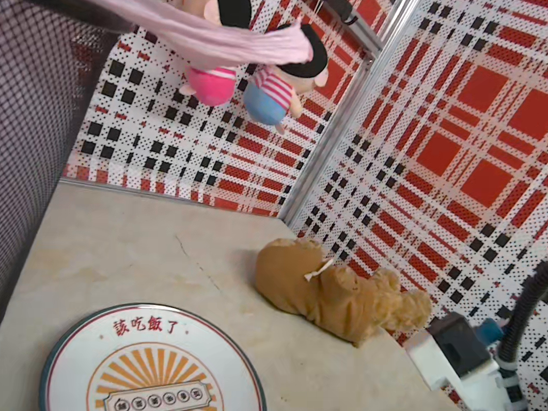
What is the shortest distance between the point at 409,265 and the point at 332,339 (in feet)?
0.977

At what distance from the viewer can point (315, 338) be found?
536 millimetres

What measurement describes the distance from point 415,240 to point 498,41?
0.405 meters

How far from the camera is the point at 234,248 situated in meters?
0.650

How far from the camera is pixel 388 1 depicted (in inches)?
31.30

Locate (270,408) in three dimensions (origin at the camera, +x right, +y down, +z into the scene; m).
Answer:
(-0.003, 0.215, 0.378)

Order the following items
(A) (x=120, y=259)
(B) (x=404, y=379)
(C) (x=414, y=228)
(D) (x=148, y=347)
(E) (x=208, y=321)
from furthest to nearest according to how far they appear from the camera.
(C) (x=414, y=228)
(B) (x=404, y=379)
(A) (x=120, y=259)
(E) (x=208, y=321)
(D) (x=148, y=347)

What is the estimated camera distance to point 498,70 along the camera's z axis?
2.249 feet

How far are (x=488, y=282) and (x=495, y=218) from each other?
0.117m

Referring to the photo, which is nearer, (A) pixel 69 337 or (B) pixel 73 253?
(A) pixel 69 337

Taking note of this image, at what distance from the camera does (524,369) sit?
588 millimetres

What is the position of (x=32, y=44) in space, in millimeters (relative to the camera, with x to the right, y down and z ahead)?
(-112, -69, 176)

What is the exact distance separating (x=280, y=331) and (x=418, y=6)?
29.24 inches

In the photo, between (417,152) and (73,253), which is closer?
(73,253)

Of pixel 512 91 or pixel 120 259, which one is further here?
pixel 512 91

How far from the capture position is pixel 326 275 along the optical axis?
0.511 metres

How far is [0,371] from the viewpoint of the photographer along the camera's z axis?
28.1 centimetres

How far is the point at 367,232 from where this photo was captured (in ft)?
2.726

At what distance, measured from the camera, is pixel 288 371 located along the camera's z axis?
0.442 meters

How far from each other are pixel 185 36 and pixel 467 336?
0.233 m

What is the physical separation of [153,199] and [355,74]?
0.547 metres

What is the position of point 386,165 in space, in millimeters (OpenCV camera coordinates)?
(269, -86, 821)

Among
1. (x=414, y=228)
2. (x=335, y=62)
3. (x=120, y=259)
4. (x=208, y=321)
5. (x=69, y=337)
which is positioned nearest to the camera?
(x=69, y=337)
